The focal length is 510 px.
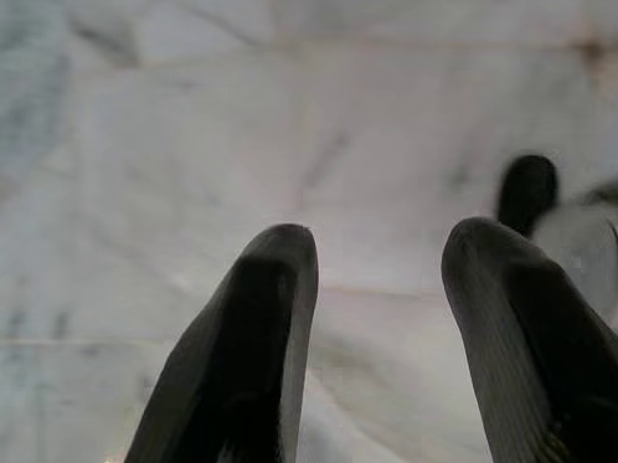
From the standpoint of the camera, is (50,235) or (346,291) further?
(50,235)

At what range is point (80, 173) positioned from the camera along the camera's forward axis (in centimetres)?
82.1

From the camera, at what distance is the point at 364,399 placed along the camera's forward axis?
714mm

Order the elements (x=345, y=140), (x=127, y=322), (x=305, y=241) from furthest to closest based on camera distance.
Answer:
1. (x=127, y=322)
2. (x=345, y=140)
3. (x=305, y=241)

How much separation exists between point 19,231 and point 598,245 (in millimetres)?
858

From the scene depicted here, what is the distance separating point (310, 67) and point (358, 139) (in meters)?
0.116

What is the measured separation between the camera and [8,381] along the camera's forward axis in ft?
2.906

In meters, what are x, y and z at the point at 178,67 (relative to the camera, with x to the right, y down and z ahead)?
(-0.194, -0.244, 0.755)

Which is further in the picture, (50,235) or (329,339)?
(50,235)

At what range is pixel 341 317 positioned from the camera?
704 millimetres

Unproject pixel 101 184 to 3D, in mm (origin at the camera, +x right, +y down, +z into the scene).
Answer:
(-325, -75, 813)

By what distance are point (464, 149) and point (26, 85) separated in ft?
2.279

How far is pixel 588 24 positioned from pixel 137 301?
2.455 ft

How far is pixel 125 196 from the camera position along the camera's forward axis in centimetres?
80.4

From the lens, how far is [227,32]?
71.4cm

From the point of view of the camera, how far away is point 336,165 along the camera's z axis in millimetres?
674

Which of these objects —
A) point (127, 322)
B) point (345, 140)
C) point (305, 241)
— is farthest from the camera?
point (127, 322)

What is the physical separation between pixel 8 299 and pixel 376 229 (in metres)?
0.626

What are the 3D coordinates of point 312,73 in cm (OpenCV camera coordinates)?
(0.4, -21.1, 66.8)

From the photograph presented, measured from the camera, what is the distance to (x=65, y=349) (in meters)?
0.858

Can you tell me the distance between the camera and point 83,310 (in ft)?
2.767

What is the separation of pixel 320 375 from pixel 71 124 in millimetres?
549

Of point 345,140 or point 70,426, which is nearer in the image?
point 345,140
